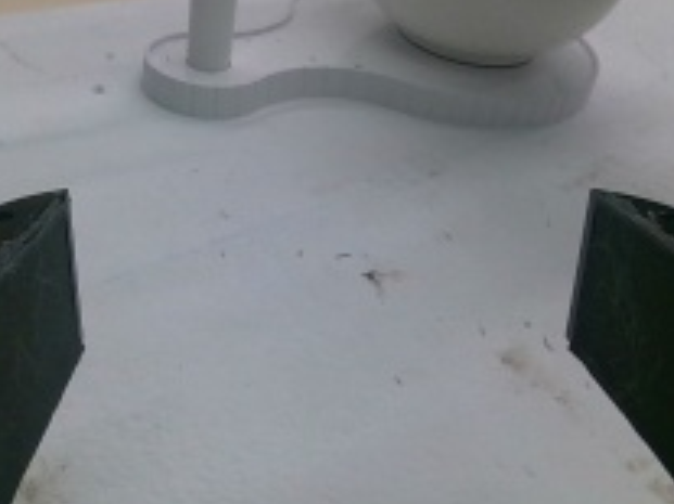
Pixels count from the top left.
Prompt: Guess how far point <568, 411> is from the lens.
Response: 8 inches.

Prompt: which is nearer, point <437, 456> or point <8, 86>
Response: Point <437, 456>.

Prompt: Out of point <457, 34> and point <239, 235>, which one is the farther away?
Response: Point <457, 34>.

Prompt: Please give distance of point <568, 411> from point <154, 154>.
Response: 7 inches.

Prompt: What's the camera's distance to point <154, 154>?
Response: 11 inches.

